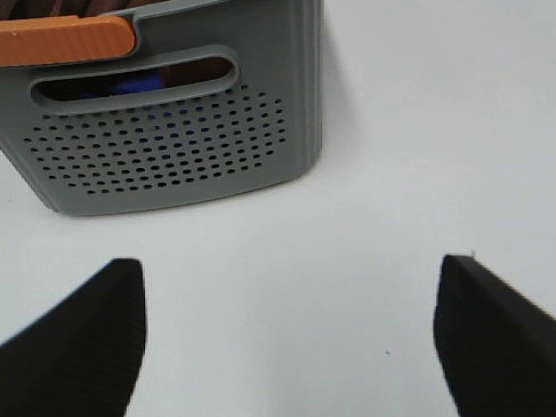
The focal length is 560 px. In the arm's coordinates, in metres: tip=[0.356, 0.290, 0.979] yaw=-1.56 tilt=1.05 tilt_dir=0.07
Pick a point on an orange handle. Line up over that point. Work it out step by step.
Orange handle: at (29, 39)
Spot straight below the gripper: below the picture
Gap right in the picture ≈ -0.137 m
Gap up in the picture ≈ 0.173 m
Picture right, in the arm's axes = (cos(yaw), sin(yaw)) = (cos(-1.56), sin(-1.56)) = (0.011, -1.000)
Picture up, in the arm's axes = (-sin(yaw), cos(yaw)) = (1.000, 0.011)
Move = gap right · picture right + gap up · picture up = -0.137 · (0.011, -1.000) + 0.173 · (1.000, 0.011) = (0.171, 0.139) m
Target = tip + move = (0.356, 0.290) + (0.171, 0.139) = (0.527, 0.429) m
Distance to move = √(0.171² + 0.139²) = 0.220 m
Lined up before the move (within 0.02 m)? 0.220 ≥ 0.02, so no
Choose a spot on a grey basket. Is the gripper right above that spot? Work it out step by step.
Grey basket: at (177, 138)
Spot straight below the gripper: below the picture
Gap right in the picture ≈ -0.086 m
Gap up in the picture ≈ 0.192 m
Picture right, in the arm's axes = (cos(yaw), sin(yaw)) = (cos(-1.56), sin(-1.56)) = (0.011, -1.000)
Picture up, in the arm's axes = (-sin(yaw), cos(yaw)) = (1.000, 0.011)
Move = gap right · picture right + gap up · picture up = -0.086 · (0.011, -1.000) + 0.192 · (1.000, 0.011) = (0.191, 0.088) m
Target = tip + move = (0.356, 0.290) + (0.191, 0.088) = (0.547, 0.378) m
Distance to move = √(0.191² + 0.088²) = 0.210 m
Lined up (within 0.02 m)? 0.210 ≥ 0.02, so no
